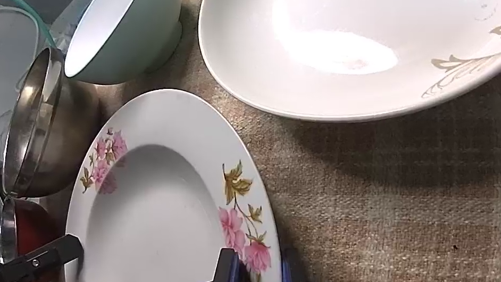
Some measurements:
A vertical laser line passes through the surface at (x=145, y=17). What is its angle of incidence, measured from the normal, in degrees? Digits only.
76
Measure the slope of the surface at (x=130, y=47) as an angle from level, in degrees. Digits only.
76
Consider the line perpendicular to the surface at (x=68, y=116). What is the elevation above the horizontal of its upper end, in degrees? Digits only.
15
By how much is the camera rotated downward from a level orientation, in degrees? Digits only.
49
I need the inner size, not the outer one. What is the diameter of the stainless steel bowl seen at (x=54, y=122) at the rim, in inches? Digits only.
5
